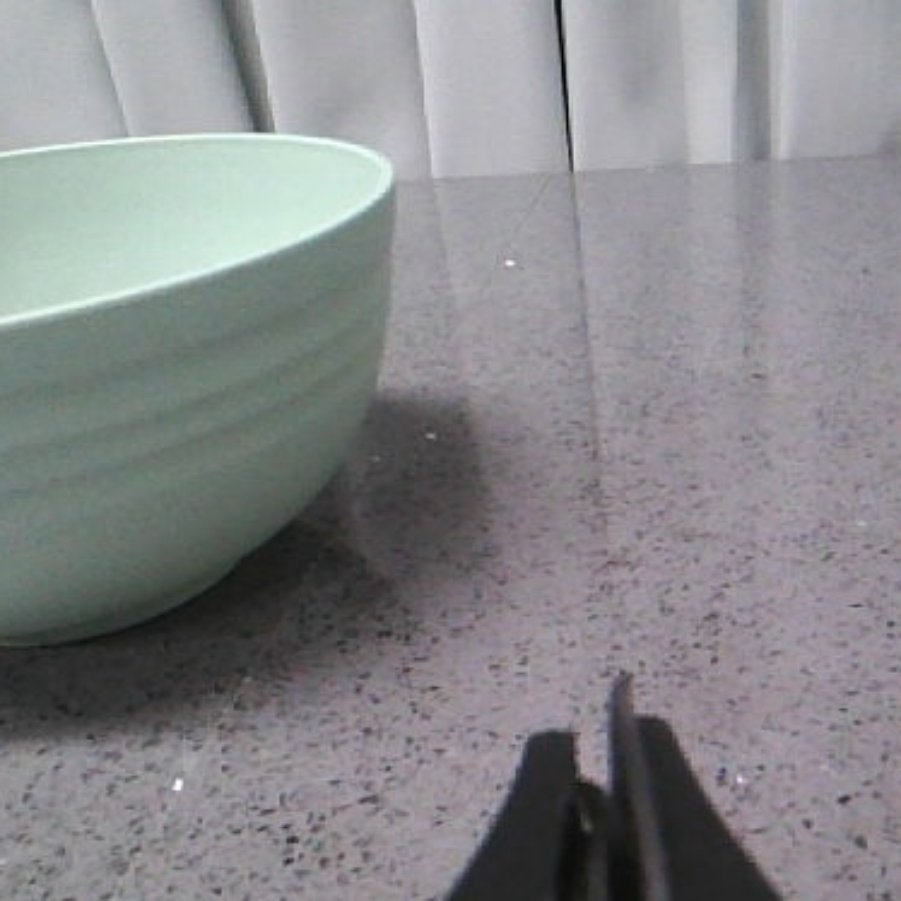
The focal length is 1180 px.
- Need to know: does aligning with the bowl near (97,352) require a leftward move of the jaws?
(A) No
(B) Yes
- B
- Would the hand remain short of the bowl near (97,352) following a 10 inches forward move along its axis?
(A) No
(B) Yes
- A
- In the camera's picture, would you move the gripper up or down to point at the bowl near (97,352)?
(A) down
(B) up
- B
